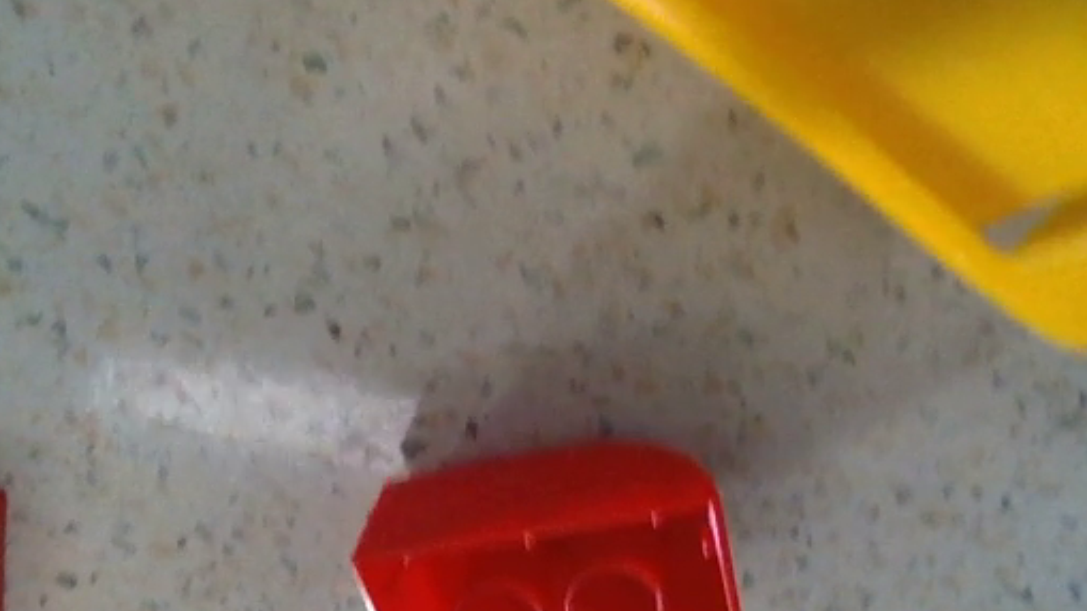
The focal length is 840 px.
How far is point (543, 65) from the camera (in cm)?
10.0
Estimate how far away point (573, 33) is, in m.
0.098
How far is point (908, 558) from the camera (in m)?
0.129
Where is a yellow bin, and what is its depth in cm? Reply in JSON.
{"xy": [989, 56], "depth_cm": 6.1}
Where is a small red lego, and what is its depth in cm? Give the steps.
Location: (549, 580)
Opposite edges: (368, 600), (728, 558)
Size in the image = √((728 − 368)² + (600 − 558)²) = 362 px
Physical size ≈ 4.7 cm
Distance = focal length × physical size ÷ size in the image = 840 × 4.7 ÷ 362 = 10.9 cm
